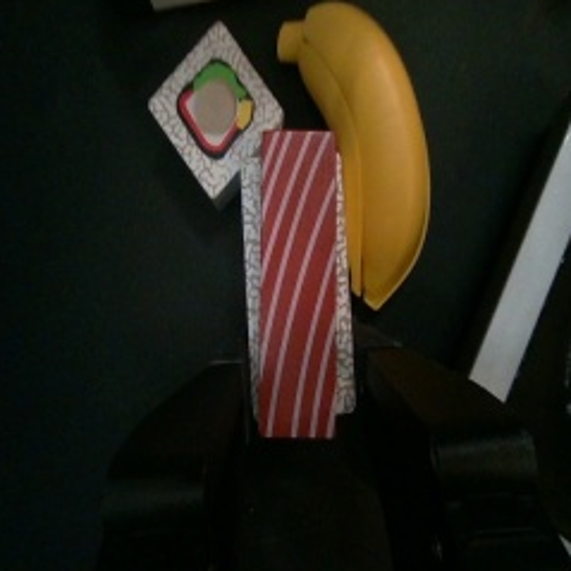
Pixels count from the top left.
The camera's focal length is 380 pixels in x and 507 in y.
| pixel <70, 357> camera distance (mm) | 148 |
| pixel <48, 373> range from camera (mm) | 148 |
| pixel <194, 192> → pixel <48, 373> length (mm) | 78 |
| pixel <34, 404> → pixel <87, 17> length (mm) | 118 |
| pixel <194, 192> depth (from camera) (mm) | 149 |
